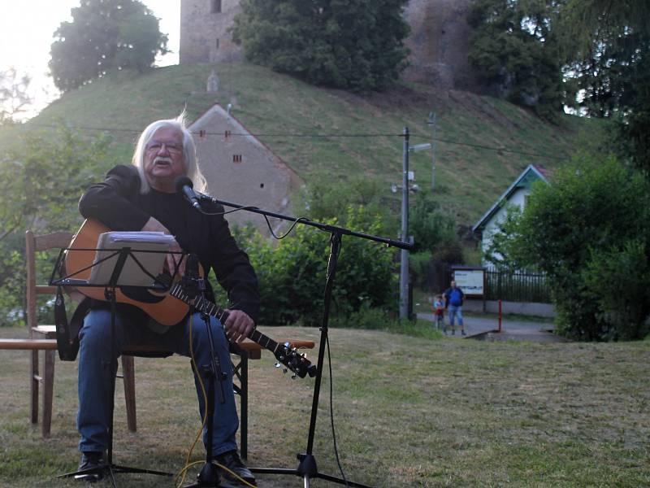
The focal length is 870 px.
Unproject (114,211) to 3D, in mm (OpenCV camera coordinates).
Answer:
(-861, -132, 3555)

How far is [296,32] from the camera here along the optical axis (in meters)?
55.9

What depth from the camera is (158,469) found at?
11.9ft

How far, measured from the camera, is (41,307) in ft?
39.0

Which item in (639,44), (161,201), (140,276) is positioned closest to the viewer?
(140,276)

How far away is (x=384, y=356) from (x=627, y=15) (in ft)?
12.5

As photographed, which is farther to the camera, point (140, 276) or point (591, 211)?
point (591, 211)

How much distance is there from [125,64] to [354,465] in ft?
199

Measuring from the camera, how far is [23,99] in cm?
2000

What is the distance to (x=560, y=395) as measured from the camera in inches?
236

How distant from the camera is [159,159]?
3.90 m

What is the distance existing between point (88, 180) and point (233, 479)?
10.3 m

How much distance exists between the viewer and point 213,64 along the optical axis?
5997 cm

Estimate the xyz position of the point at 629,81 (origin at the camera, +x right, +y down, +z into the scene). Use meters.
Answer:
(4.10, -2.18, 11.68)

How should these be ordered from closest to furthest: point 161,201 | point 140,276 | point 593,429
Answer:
point 140,276 < point 161,201 < point 593,429

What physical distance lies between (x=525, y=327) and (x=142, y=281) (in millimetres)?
22649

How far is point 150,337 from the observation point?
3660 millimetres

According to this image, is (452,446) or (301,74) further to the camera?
(301,74)

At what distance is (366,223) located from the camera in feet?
58.2

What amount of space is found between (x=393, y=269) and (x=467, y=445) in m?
11.7

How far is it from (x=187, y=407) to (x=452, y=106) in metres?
58.5

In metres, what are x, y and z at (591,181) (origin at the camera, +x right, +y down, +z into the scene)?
(6.03, -1.40, 19.59)

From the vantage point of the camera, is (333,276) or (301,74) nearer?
(333,276)
